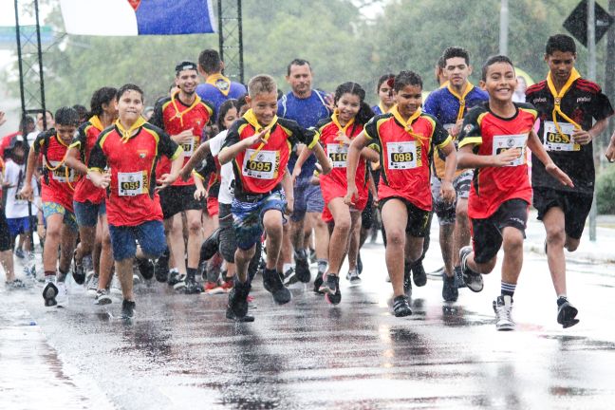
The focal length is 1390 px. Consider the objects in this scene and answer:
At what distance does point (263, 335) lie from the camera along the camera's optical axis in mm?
9781

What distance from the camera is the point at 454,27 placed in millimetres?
49531

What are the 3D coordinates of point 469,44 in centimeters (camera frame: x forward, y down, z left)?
(4834, -561, -565)

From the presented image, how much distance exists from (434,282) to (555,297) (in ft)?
7.49

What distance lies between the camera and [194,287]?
533 inches

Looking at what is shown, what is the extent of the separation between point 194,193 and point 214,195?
12.2 inches

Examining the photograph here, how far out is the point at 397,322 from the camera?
10359 mm

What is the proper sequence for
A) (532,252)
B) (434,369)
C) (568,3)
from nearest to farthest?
(434,369)
(532,252)
(568,3)

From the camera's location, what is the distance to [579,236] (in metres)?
10.1

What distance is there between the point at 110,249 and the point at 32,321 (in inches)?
39.2

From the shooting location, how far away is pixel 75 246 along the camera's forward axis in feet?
44.3

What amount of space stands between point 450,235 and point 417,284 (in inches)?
22.7

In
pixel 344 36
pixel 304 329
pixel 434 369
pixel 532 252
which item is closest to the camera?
pixel 434 369

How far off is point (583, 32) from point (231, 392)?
13.9 m

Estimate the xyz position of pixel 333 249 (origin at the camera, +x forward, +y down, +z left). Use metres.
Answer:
(12.05, 0.38, -0.23)

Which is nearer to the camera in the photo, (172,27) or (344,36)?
(172,27)

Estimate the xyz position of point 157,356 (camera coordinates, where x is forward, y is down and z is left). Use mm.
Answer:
(8766, 958, 952)

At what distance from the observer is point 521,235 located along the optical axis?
937 cm

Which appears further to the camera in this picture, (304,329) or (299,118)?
(299,118)

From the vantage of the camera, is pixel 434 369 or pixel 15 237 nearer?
pixel 434 369

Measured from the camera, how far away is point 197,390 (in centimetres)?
732

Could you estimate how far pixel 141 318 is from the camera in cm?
1121

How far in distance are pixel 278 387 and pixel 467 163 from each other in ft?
8.86
